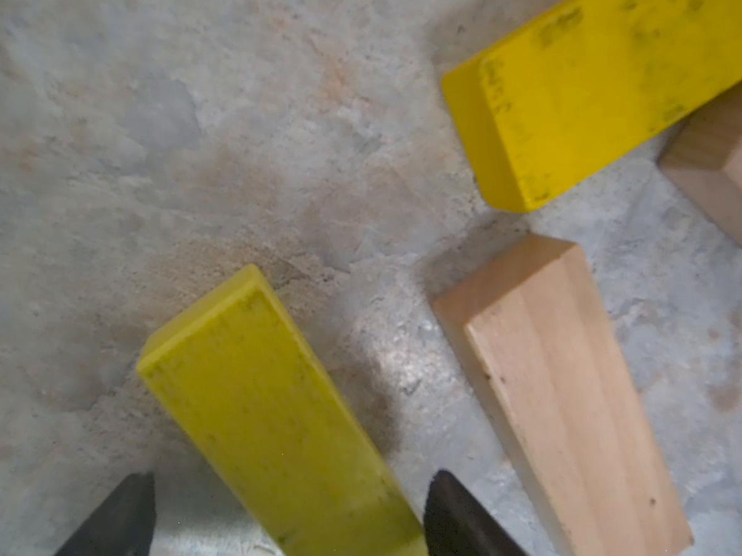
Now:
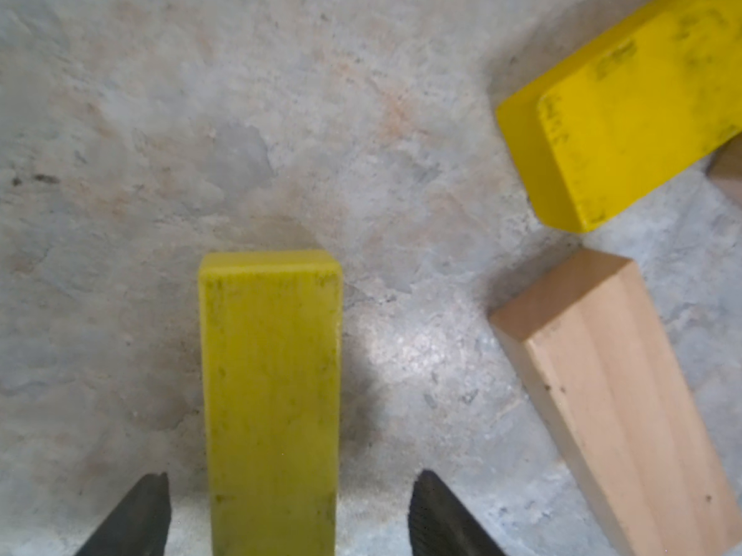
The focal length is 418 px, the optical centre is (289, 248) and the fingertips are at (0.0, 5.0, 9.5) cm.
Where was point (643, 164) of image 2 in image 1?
[589, 142]
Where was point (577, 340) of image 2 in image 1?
[519, 327]
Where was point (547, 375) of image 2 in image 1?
[487, 364]
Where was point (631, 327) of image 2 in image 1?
[575, 315]
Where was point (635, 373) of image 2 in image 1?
[579, 366]
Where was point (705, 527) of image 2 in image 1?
[649, 532]
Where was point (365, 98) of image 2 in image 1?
[303, 58]
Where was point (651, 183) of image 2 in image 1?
[597, 162]
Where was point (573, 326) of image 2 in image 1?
[514, 312]
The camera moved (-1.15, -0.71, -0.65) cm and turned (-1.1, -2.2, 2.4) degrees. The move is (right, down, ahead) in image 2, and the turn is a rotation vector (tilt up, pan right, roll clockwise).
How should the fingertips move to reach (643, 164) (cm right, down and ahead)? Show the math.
In image 1: (589, 142)
Lens distortion: small
Without the rotation = (589, 142) rotated by (1.1, 2.2, -2.4) degrees = (611, 117)
Disparity in y = 117 - 164 = -47 px
Pixels from centre = 117 - 248 = -131 px
Depth = (focal length · move down - pixels from centre · move ahead) / disparity = (418 · (-0.71) - (-131) · (-0.65)) / (-47) = (-296.78 - 85.15) / (-47) = -381.93 / (-47) = 8.1 cm
Right of the camera = (x - centre x) · depth / focal length = (643 - 289) · 8.1 / 418 = 6.9 cm
Down from the camera = (y - centre y) · depth / focal length = (164 - 248) · 8.1 / 418 = -1.6 cm
From the fingertips = (right, down, depth) - fingertips = (6.9, -1.6, 8.1) - (0.0, 5.0, 9.5) = (6.9, -6.6, -1.4) cm
Between the fingers? no
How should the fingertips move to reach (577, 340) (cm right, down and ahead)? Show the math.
In image 1: (519, 327)
Lens distortion: small
Without the rotation = (519, 327) rotated by (1.1, 2.2, -2.4) degrees = (543, 310)
Disparity in x = 543 - 577 = -34 px
Pixels from centre = 543 - 289 = 254 px
Depth = (focal length · move right - pixels from centre · move ahead) / disparity = (418 · (-1.15) - 254 · (-0.65)) / (-34) = (-480.7 - (-165.1)) / (-34) = -315.6 / (-34) = 9.3 cm
Right of the camera = (x - centre x) · depth / focal length = (577 - 289) · 9.3 / 418 = 6.4 cm
Down from the camera = (y - centre y) · depth / focal length = (340 - 248) · 9.3 / 418 = 2.0 cm
From the fingertips = (right, down, depth) - fingertips = (6.4, 2.0, 9.3) - (0.0, 5.0, 9.5) = (6.4, -3.0, -0.2) cm
Between the fingers? no
